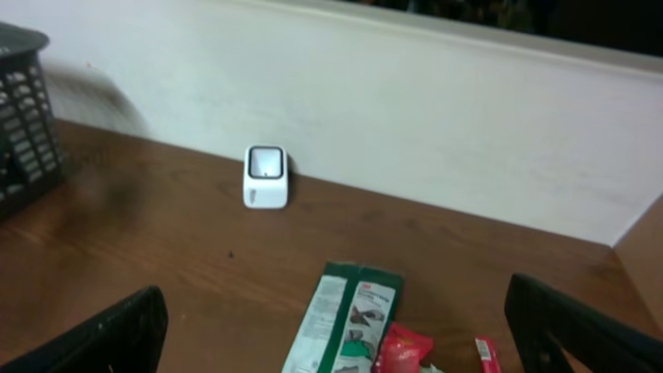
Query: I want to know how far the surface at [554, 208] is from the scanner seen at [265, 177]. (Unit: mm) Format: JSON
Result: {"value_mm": 620}
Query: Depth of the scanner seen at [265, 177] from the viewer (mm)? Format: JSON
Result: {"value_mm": 686}
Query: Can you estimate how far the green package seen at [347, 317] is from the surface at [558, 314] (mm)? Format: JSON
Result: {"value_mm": 466}
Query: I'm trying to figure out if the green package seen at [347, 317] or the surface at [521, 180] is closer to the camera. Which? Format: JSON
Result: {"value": "green package seen at [347, 317]"}
